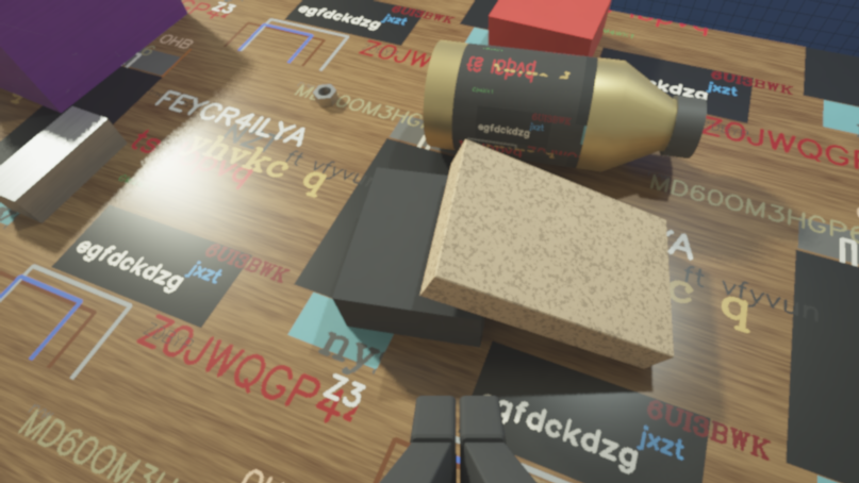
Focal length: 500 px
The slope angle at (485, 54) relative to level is 5 deg.
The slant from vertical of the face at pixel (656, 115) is 45 deg.
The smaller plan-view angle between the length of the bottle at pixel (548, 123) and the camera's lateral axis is 15 deg.
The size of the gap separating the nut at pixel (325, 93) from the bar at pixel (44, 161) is 0.115 meters.
